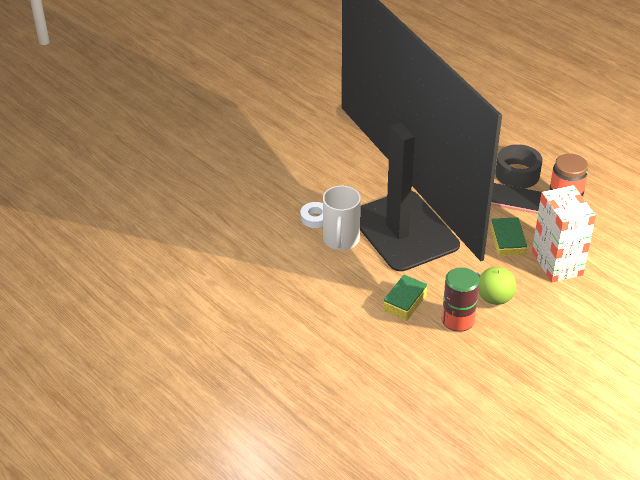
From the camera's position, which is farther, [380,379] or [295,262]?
[295,262]

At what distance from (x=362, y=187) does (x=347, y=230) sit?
21.6cm

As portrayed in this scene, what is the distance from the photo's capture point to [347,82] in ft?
8.111

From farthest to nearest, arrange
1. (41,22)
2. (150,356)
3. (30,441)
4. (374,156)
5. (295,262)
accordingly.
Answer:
(41,22) → (374,156) → (295,262) → (150,356) → (30,441)

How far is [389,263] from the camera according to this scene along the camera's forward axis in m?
2.381

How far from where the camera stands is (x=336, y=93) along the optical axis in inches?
112.00

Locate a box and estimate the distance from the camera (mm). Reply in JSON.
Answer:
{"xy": [563, 233], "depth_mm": 2255}

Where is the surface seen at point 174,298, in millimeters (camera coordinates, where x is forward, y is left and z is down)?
(2324, 299, 120)

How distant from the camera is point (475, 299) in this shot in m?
2.200

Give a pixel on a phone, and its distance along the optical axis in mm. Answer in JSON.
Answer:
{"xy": [516, 198], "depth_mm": 2531}

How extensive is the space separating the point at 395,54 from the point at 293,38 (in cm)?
85.9

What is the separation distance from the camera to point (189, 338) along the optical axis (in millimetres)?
2242

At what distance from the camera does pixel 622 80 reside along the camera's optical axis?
287.6cm

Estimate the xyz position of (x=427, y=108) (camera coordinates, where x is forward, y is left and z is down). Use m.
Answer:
(2.172, -0.207, -0.253)

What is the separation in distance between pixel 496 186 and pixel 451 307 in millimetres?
460

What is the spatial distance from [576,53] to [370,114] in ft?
2.686

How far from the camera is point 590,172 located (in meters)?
2.609

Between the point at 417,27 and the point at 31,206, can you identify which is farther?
the point at 417,27

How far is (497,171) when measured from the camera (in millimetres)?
2585
